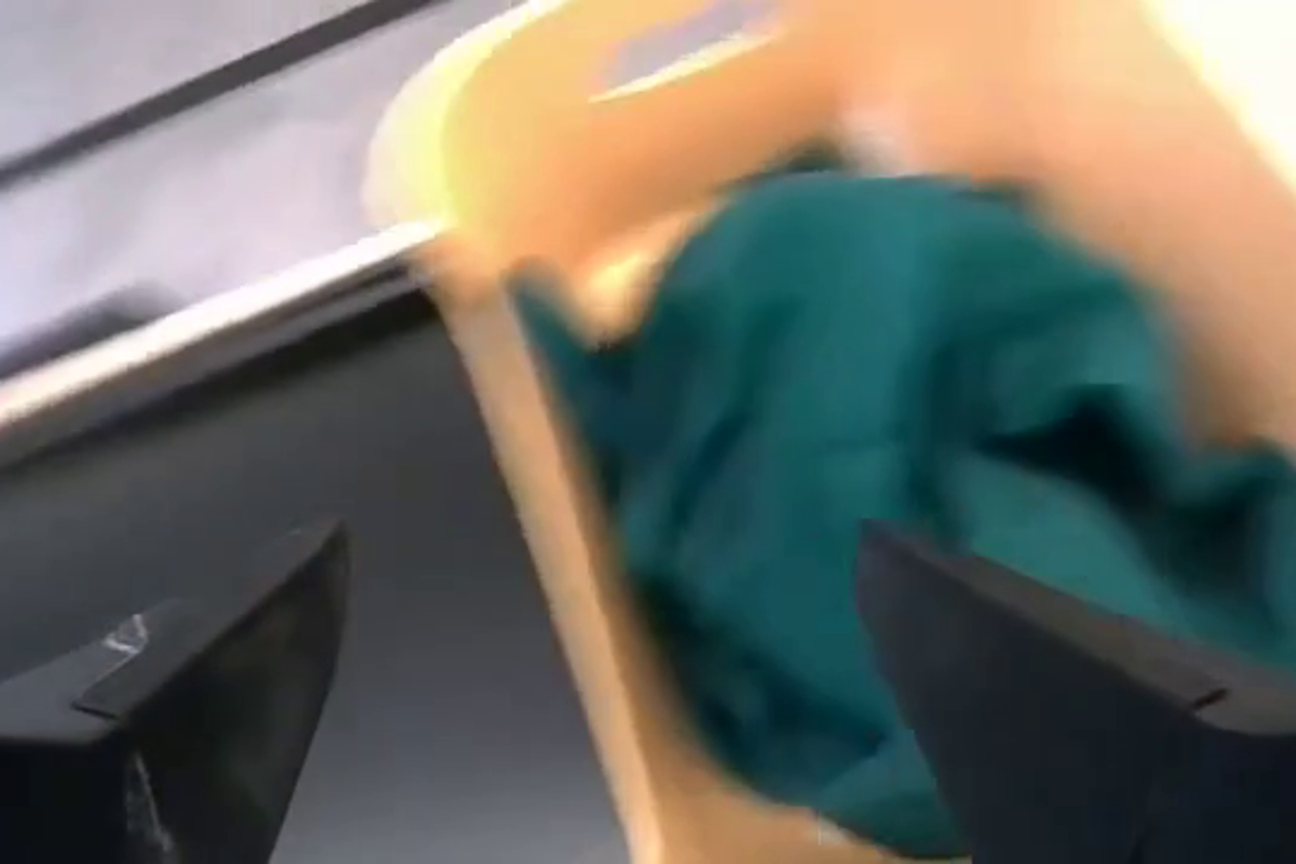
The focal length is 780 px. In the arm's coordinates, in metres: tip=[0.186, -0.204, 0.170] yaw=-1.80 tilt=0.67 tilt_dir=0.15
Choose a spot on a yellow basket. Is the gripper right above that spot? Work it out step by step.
Yellow basket: at (1107, 99)
Spot straight below the gripper: (695, 598)
Error right in the picture: about 0.119 m
Error up in the picture: about 0.138 m
Picture right, in the arm's axes = (cos(yaw), sin(yaw)) = (cos(-1.80), sin(-1.80)) = (-0.227, -0.974)
Picture up, in the arm's axes = (-sin(yaw), cos(yaw)) = (0.974, -0.227)
Move = error right * picture right + error up * picture up = 0.119 * (-0.227, -0.974) + 0.138 * (0.974, -0.227) = (0.107, -0.147) m
New position = tip + move = (0.186, -0.204) + (0.107, -0.147) = (0.293, -0.351) m
Length of the move = sqrt(0.107^2 + (-0.147)^2) = 0.182 m
Lined up (within 0.02 m)? 0.182 >= 0.02, so no
